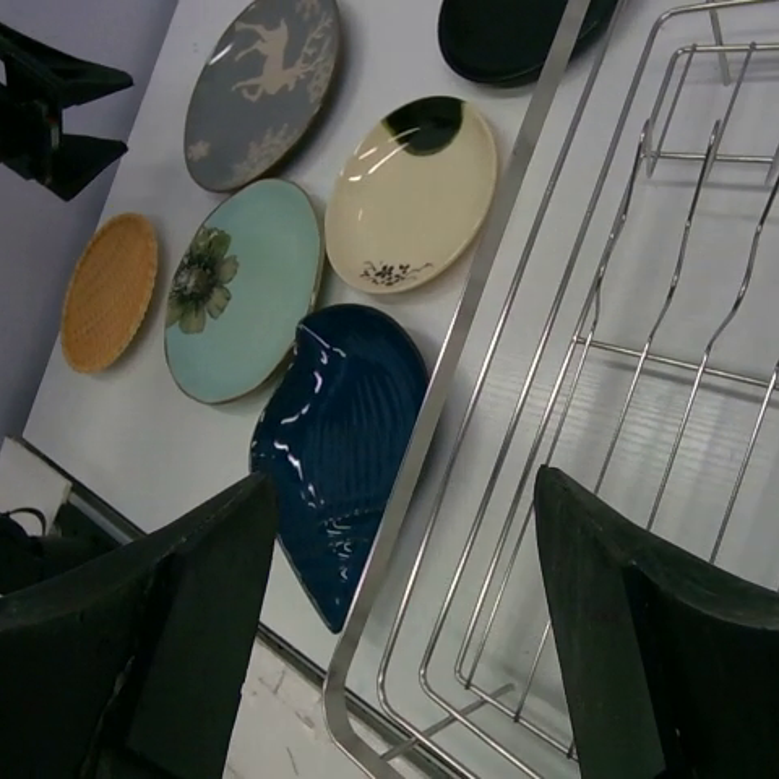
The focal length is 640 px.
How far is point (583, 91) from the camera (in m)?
0.404
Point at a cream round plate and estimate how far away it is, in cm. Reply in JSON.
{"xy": [413, 195], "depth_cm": 47.0}
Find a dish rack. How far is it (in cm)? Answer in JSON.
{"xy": [719, 349], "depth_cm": 32.1}
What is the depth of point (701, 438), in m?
0.317
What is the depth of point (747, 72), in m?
0.345
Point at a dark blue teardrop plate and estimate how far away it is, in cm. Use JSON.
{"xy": [336, 422], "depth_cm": 43.8}
